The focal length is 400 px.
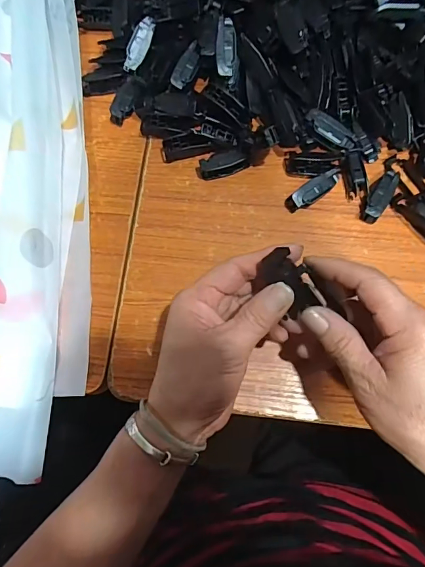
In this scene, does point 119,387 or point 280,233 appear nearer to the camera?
point 119,387

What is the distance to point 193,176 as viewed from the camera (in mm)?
374

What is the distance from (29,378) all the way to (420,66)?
1.353 ft

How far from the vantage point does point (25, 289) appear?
1.022 feet

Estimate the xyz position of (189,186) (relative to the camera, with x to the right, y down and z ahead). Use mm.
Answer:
(-21, -91, 371)

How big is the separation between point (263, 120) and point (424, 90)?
139mm

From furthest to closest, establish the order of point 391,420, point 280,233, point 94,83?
point 94,83 → point 280,233 → point 391,420

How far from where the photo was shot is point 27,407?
304mm

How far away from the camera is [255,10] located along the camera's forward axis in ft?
1.146

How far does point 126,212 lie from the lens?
1.199 feet

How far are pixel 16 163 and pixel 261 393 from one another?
27.6 cm

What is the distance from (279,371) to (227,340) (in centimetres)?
9.2

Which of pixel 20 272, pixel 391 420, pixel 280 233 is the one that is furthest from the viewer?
pixel 280 233

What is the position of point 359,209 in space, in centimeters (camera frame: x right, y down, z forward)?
(13.2, -6.7, 35.8)

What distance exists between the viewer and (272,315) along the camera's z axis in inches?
10.18

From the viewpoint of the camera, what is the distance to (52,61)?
38.5 centimetres

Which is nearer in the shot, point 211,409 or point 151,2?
point 211,409

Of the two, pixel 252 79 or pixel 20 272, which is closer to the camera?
pixel 20 272

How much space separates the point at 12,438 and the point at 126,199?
0.716 feet

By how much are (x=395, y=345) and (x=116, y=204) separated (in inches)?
10.30

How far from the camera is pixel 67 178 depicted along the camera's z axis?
1.239 feet

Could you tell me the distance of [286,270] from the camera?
0.849ft

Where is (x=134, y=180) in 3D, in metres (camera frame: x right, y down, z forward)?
(-0.074, -0.097, 0.375)
